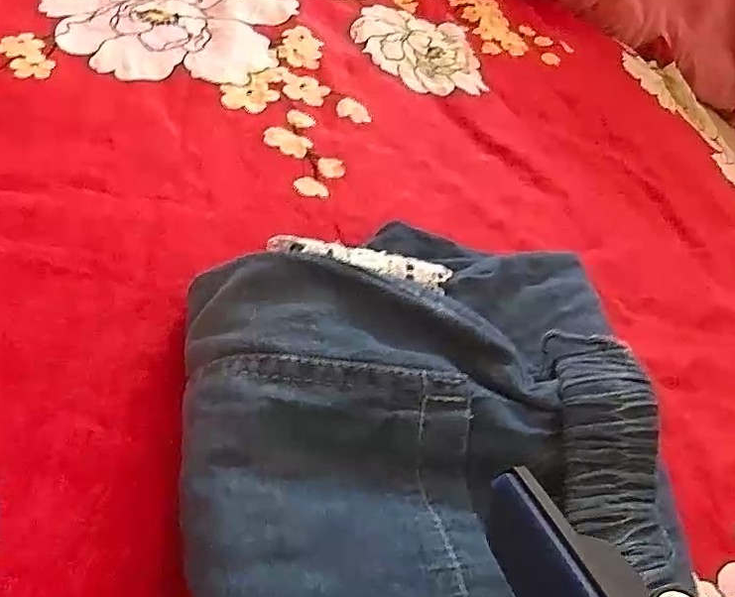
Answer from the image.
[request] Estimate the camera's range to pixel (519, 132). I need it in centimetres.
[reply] 39.5 cm.
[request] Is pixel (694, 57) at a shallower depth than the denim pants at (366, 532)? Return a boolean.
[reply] False
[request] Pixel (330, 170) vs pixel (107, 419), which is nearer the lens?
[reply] Pixel (107, 419).
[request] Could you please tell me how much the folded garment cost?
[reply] Can't tell from the photo
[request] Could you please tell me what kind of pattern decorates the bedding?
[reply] A floral pattern
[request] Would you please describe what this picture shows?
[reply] A folded blue denim garment with a gathered elastic section and a bit of white trim lies on a red floral cloth, with a dark gripper part reaching in from the bottom edge.
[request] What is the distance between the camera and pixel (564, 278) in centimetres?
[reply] 27.2 cm.
